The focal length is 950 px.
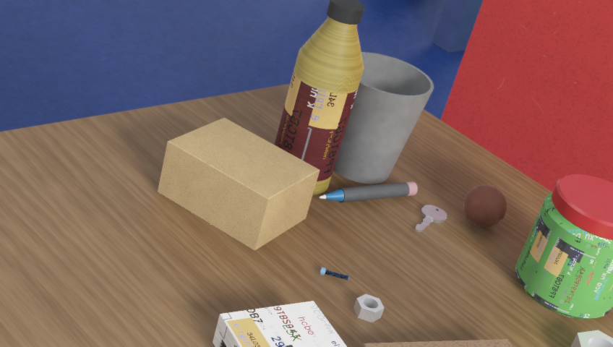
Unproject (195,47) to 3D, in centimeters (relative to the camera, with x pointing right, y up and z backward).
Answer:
(-33.5, 38.1, -286.0)

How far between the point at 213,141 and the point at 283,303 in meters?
0.161

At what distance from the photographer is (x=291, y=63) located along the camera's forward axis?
115.42 inches

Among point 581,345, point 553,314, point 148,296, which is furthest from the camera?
point 553,314

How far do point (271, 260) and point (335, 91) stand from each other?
15.7cm

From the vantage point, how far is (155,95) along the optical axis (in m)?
2.523

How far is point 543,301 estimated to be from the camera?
79.1 centimetres

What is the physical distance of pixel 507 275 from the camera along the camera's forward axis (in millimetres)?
827

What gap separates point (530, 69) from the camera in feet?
4.043

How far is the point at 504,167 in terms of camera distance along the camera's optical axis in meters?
1.012

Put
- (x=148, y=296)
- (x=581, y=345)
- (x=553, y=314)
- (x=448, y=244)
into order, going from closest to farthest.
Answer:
(x=148, y=296)
(x=581, y=345)
(x=553, y=314)
(x=448, y=244)

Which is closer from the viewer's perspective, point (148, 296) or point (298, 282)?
point (148, 296)

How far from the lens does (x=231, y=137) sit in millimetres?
810

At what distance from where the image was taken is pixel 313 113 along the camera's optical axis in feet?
2.686

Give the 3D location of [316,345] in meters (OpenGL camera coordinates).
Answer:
(0.007, -0.116, -0.639)

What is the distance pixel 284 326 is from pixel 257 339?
0.026 meters

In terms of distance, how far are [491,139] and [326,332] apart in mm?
704

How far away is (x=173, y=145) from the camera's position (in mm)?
777

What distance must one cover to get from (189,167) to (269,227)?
82 millimetres

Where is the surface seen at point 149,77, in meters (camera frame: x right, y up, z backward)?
(-0.431, 0.264, -2.608)

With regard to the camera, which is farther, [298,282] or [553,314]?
[553,314]

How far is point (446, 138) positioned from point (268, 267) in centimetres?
35.9
